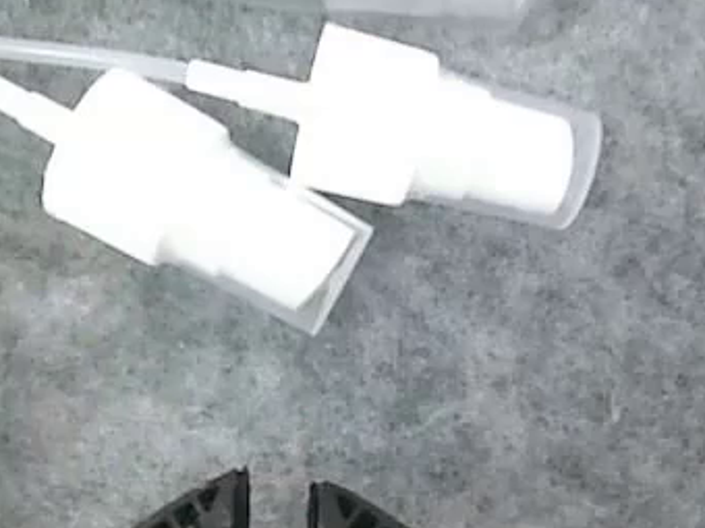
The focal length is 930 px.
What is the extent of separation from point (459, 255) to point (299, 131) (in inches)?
1.30

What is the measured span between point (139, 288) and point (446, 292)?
0.162ft

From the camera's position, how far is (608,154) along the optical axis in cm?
15.9

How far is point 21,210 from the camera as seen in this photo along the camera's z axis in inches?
5.89

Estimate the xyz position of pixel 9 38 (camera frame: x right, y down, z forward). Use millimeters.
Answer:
(-55, -36, 155)

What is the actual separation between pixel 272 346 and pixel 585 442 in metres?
0.053

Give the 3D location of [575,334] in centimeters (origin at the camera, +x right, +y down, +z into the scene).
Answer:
(3.6, 1.2, 15.2)

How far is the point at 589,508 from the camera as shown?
5.80 inches

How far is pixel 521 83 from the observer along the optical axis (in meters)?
0.160

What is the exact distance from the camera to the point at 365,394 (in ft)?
0.486

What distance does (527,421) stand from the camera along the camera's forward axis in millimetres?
149

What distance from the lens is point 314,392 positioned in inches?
5.81

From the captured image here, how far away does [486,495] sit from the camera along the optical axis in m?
0.147

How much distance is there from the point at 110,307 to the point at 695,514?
0.099 m

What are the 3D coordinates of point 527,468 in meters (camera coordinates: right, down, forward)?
(0.028, 0.033, 0.148)

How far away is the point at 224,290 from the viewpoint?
0.149 metres

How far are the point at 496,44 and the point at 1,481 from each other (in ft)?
0.349

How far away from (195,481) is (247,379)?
0.058 feet
